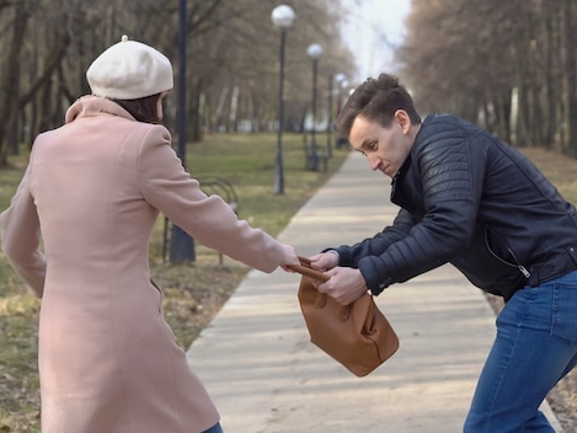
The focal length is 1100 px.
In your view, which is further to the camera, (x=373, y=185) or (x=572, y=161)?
(x=572, y=161)

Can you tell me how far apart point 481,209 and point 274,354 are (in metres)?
4.45

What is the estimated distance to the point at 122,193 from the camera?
2.94 metres

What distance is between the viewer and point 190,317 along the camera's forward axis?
9.14m

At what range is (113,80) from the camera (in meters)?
3.04

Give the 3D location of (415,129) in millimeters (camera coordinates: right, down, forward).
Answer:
(396, -271, 3431)

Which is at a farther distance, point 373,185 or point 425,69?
point 425,69

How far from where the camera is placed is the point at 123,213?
296 cm

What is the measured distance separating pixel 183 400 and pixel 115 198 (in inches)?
24.1

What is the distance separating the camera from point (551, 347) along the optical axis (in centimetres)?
330

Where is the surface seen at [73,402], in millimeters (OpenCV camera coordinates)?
(-585, 507, 3000)

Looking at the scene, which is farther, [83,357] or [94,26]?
[94,26]

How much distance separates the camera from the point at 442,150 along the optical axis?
325 cm

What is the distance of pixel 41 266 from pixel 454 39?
38.2 metres

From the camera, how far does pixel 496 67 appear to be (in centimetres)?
4823

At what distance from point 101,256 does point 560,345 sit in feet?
4.59

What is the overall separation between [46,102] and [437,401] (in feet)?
104

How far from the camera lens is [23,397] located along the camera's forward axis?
6427 mm

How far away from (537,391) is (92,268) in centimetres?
140

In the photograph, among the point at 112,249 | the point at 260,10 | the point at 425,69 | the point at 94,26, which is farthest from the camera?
the point at 425,69

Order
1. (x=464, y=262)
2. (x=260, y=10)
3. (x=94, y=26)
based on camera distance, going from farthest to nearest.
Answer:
1. (x=260, y=10)
2. (x=94, y=26)
3. (x=464, y=262)

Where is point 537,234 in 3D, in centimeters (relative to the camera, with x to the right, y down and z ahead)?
(74, 5, 327)

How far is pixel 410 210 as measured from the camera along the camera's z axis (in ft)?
11.9
